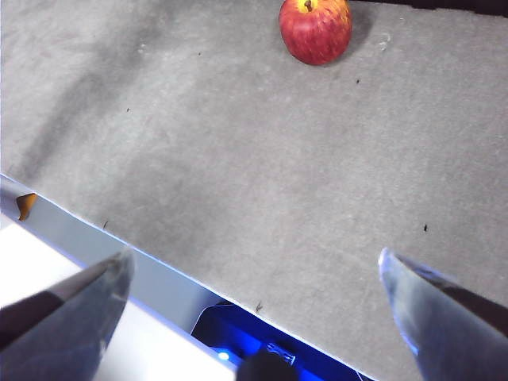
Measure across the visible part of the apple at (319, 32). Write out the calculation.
Real size ≈ 7.1 cm
Edges: (281, 32), (351, 32)
Size in the image = 351 - 281 = 70 px
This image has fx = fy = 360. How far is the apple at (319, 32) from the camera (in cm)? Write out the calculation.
Depth = focal length · real size / size in the image = 360 · 7.1 / 70 = 36.5 cm
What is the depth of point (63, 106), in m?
0.535
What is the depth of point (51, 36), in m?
0.613
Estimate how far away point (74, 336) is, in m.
0.093
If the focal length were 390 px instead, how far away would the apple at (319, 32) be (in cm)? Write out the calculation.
Depth = focal length · real size / size in the image = 390 · 7.1 / 70 = 39.6 cm
